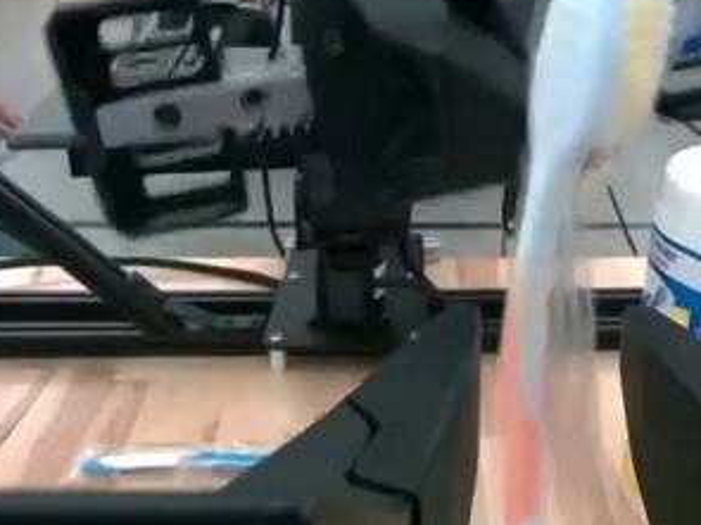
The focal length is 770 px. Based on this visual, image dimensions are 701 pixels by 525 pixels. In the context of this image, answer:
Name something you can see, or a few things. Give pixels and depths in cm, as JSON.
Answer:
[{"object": "wrapped toothbrush", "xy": [580, 108], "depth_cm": 9.9}]

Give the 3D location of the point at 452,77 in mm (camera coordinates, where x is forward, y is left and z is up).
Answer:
(153, -21, 37)

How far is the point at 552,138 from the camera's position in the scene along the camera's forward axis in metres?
0.105

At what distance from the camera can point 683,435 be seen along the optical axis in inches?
3.02

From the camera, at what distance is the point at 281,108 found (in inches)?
7.85

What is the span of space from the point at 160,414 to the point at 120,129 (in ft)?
1.324

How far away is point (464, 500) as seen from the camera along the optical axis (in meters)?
0.090

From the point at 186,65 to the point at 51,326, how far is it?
19.63 inches

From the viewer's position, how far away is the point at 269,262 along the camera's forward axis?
77.5 cm

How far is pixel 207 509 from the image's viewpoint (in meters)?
0.037

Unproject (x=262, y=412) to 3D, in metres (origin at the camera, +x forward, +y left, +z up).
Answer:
(0.562, 0.058, -0.103)

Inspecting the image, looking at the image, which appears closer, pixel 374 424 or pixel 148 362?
pixel 374 424

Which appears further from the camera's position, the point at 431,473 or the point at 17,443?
the point at 17,443

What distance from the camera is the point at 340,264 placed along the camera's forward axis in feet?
2.012

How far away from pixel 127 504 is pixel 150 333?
60.7 cm

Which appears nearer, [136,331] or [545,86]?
[545,86]

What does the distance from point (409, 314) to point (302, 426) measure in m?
0.128

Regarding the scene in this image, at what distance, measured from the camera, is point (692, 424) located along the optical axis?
7.3cm
